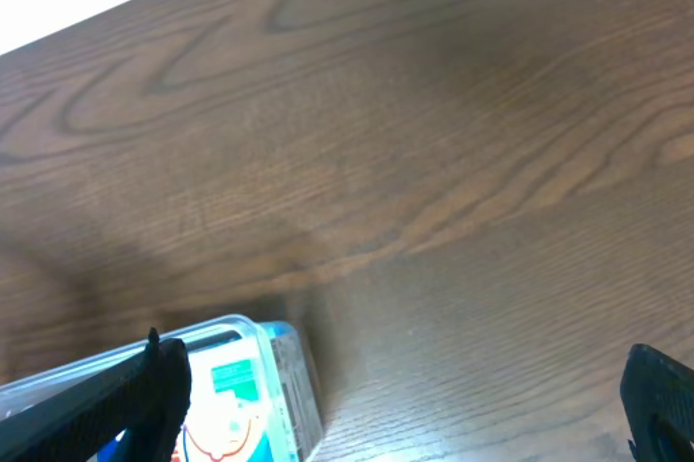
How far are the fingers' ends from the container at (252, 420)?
Roughly 286 millimeters

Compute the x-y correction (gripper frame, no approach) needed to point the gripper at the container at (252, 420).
Left: 116 millimeters and down: 204 millimeters

